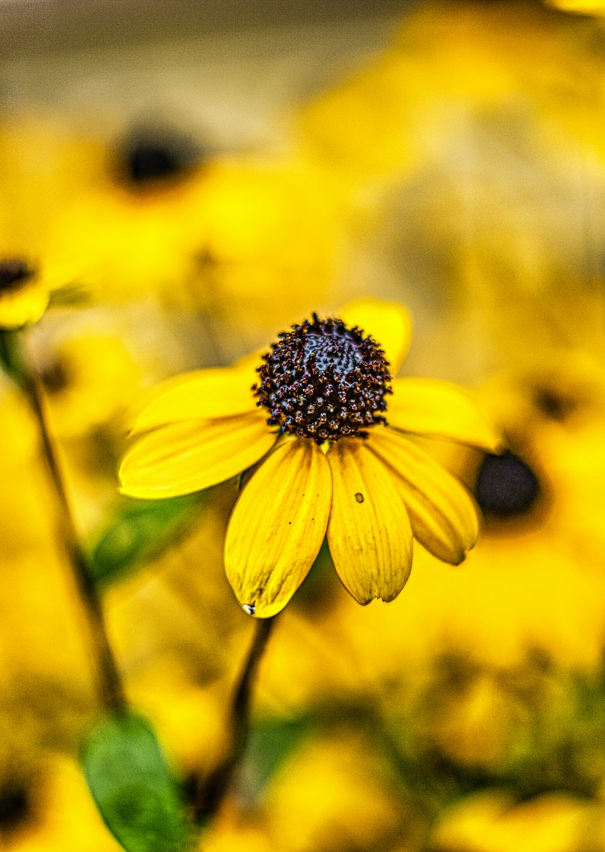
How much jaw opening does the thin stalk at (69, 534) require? 0.002 metres
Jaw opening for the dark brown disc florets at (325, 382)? 0.014 metres
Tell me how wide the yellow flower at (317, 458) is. 0.040 metres
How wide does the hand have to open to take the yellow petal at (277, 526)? 0.010 metres
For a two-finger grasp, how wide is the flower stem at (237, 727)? 0.002 metres
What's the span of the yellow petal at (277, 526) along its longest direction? 0.019 metres
